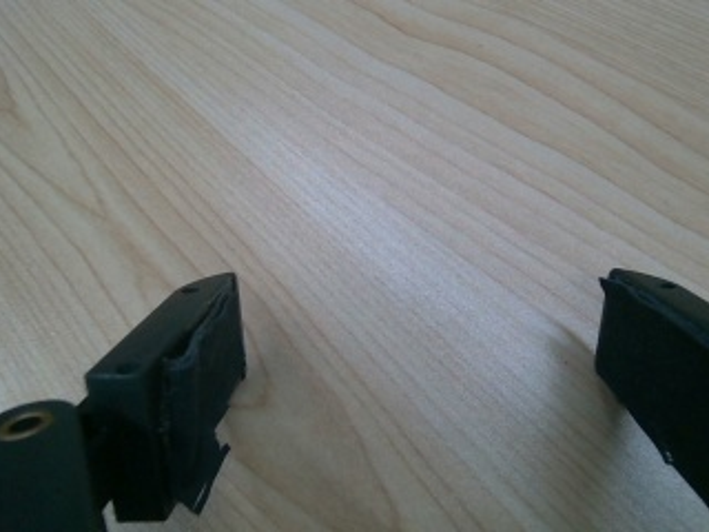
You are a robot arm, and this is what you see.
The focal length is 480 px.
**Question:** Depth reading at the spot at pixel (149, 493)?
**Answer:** I'd say 2.5 inches.

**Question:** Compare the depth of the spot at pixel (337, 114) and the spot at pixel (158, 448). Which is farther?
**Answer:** It's the spot at pixel (337, 114).

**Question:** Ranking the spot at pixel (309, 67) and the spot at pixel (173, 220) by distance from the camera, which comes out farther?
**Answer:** The spot at pixel (309, 67) is further away.

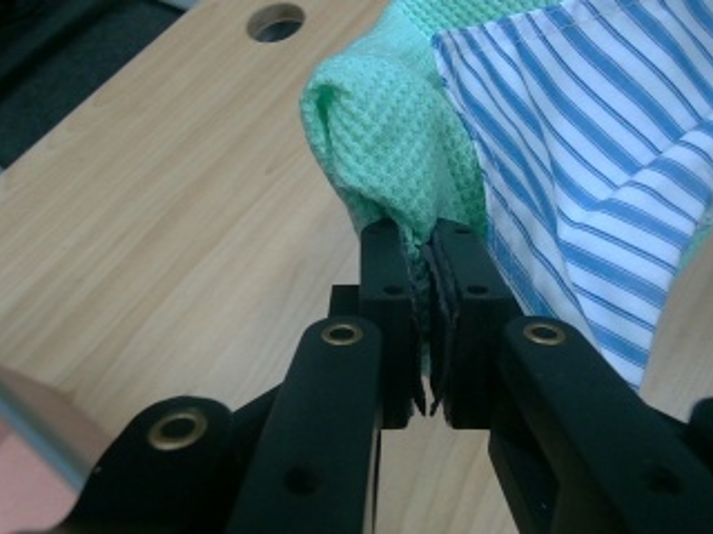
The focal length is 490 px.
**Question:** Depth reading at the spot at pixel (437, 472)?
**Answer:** I'd say 8.9 inches.

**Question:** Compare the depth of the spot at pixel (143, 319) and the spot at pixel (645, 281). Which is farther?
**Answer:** It's the spot at pixel (143, 319).

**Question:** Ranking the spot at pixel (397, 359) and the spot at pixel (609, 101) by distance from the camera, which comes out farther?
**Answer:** The spot at pixel (609, 101) is further away.

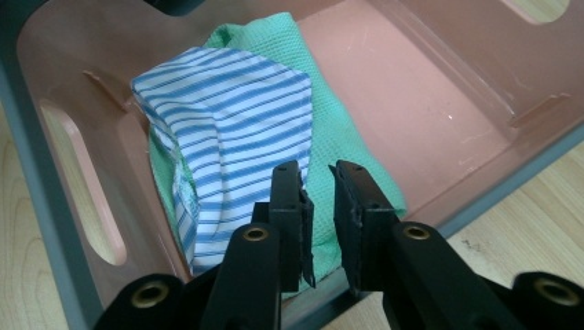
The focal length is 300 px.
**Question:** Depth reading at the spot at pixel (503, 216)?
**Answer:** I'd say 7.4 inches.

